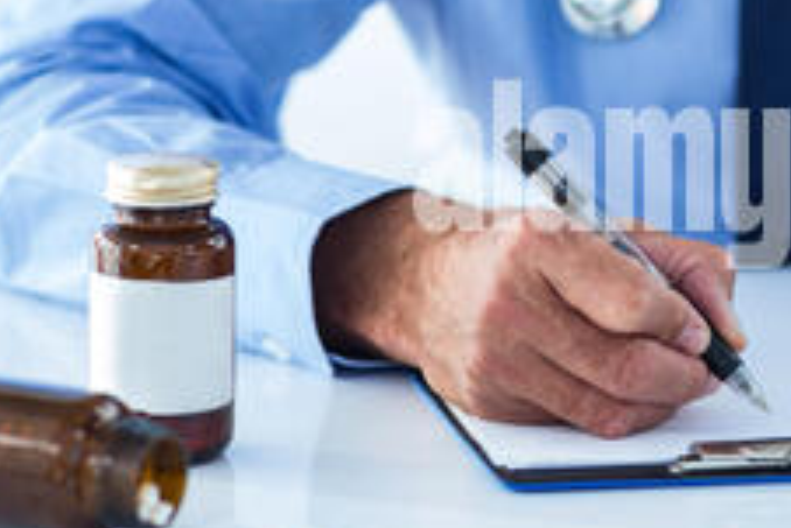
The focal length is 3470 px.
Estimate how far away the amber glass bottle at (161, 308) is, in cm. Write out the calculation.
Opposite edges: (193, 157), (193, 462)
Real size ~ 10.4 cm
Apparent size = 462 - 157 = 305 px
Distance from the camera = focal length * real size / apparent size = 3470 * 10.4 / 305 = 118.3 cm
